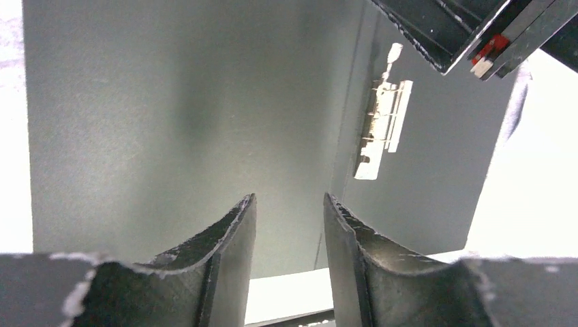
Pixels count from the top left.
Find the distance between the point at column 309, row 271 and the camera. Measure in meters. The point at column 309, row 271 is at a depth of 0.316 m.
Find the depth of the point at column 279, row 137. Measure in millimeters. The camera sees the point at column 279, row 137 at a depth of 261 mm.
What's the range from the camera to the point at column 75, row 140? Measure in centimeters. The distance from the camera to the point at column 75, row 140 is 19.9 cm.
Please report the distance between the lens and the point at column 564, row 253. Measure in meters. The range from the camera to the point at column 564, row 253 is 0.579 m.
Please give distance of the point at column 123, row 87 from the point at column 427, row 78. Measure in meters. In the real scene, the point at column 123, row 87 and the point at column 427, row 78 are separated by 0.287 m, point to point.
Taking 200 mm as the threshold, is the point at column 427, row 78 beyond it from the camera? Yes
